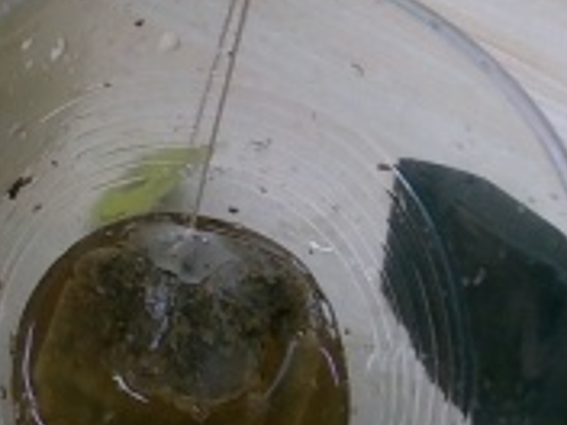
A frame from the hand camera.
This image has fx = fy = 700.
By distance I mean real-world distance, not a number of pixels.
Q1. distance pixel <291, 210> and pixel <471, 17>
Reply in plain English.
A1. Approximately 3.9 inches.

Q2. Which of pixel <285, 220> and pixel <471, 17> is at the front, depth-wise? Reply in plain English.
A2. I'd say pixel <285, 220>.

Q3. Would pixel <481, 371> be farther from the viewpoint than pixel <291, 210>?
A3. No.

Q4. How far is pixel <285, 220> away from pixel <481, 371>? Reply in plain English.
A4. Roughly 2.6 inches.

